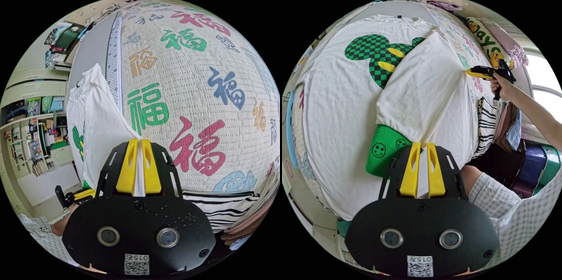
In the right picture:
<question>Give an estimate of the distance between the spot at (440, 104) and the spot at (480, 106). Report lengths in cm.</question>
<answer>My estimate is 34.1 centimetres.</answer>
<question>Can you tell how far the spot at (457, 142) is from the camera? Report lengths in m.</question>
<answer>Estimated at 0.329 metres.</answer>
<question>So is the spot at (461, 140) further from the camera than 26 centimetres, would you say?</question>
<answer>Yes</answer>
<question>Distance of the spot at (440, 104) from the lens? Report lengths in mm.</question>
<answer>About 241 millimetres.</answer>
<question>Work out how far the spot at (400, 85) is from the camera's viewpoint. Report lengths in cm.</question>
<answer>16.0 centimetres from the camera.</answer>
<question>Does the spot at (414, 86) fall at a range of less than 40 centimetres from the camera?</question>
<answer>Yes</answer>
